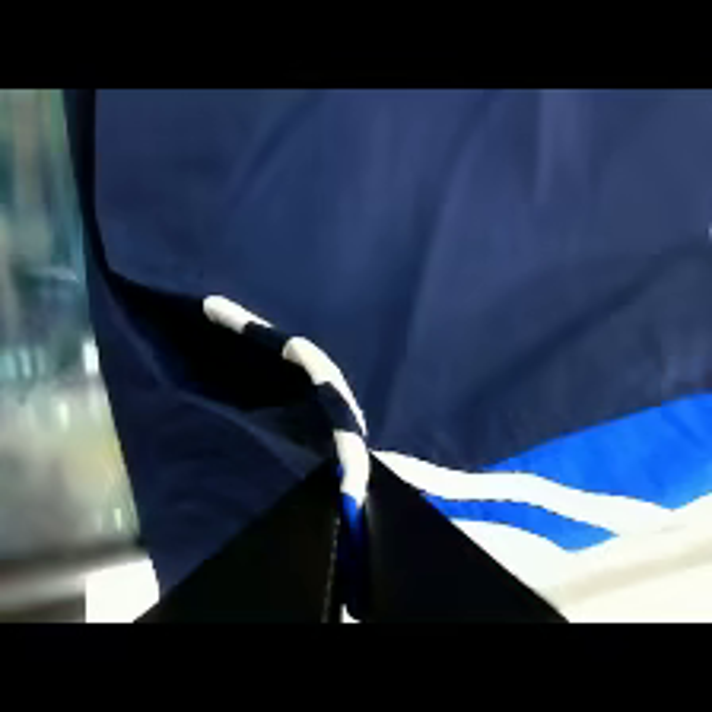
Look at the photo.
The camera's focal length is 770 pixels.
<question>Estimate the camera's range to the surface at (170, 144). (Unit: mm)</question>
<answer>Around 231 mm.</answer>
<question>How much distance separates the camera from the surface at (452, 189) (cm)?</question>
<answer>Around 27 cm.</answer>
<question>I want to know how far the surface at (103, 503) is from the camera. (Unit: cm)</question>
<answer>Around 25 cm.</answer>
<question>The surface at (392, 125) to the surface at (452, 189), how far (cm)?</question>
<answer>Around 3 cm.</answer>
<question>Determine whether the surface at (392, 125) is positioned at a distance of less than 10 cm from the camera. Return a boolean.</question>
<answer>False</answer>
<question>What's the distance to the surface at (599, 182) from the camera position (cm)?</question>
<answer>Around 30 cm.</answer>
